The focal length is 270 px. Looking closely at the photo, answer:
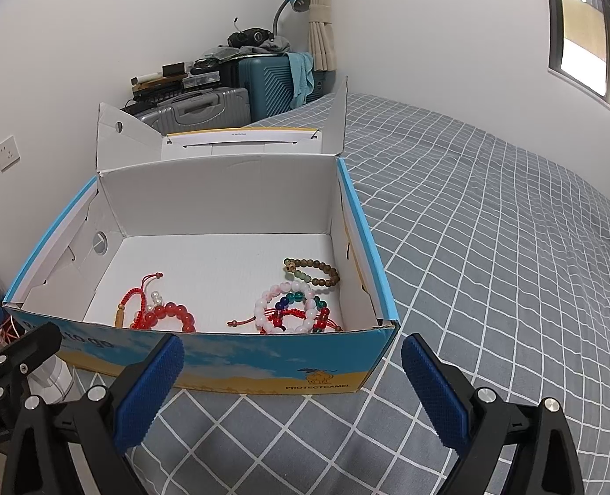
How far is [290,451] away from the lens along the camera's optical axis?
17.3 cm

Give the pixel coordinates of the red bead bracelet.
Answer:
[172, 311]

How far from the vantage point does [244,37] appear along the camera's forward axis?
2.737ft

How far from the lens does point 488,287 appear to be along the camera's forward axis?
1.041ft

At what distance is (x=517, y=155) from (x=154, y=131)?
1.137m

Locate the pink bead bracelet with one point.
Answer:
[284, 310]

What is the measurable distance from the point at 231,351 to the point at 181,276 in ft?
0.656

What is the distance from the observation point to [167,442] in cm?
16.9

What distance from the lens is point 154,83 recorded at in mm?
704

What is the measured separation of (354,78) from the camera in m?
1.105

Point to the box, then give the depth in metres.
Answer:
(245, 367), 0.169 metres

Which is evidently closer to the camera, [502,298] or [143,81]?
[502,298]

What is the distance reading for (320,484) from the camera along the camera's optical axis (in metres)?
0.151

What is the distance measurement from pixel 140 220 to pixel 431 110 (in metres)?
1.147

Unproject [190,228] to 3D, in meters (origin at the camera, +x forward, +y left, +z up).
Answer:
(0.366, 0.164, 0.029)

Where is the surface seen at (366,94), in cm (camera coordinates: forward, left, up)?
(109.7, -29.1, 71.7)

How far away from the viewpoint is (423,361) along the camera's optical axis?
3.48 inches

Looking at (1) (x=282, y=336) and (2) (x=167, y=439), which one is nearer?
(1) (x=282, y=336)

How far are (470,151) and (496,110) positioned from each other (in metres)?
0.323

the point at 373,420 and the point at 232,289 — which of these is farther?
the point at 232,289
